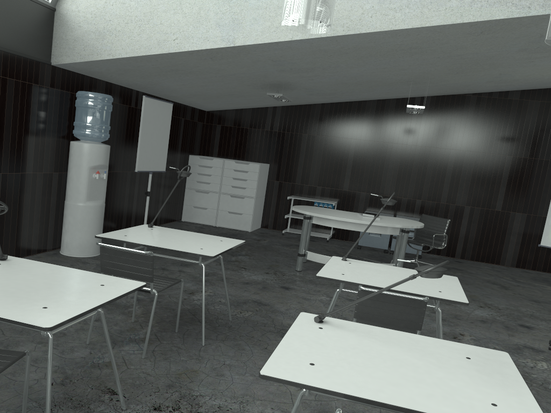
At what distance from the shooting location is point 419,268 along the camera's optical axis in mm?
1822

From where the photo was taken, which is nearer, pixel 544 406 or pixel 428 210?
pixel 544 406

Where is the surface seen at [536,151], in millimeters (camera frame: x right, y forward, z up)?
(4055, 7422, 849)

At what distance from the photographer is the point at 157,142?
20.9ft

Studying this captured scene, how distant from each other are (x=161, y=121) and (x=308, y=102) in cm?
275

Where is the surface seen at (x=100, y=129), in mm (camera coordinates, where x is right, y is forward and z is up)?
(-1869, 5107, 821)

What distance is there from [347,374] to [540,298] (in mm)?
5146

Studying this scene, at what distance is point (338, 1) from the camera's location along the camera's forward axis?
13.6 ft

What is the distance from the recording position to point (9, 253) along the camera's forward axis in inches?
186

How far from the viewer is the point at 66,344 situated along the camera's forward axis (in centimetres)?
308

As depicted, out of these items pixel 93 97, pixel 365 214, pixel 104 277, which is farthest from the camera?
pixel 365 214

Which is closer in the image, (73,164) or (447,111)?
(73,164)

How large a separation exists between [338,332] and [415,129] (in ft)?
21.1

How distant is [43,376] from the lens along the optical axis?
8.74 feet

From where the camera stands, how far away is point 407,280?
188 cm

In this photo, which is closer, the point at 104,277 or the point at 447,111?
the point at 104,277

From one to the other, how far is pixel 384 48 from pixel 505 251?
4.61 m

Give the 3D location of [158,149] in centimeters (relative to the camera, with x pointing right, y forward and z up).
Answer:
(-158, 643, 77)

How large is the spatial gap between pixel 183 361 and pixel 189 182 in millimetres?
5507

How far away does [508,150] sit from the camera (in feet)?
24.7

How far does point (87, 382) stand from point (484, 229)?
22.1 feet

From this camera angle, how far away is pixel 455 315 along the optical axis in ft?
15.5

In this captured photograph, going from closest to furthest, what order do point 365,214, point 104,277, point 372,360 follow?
1. point 372,360
2. point 104,277
3. point 365,214
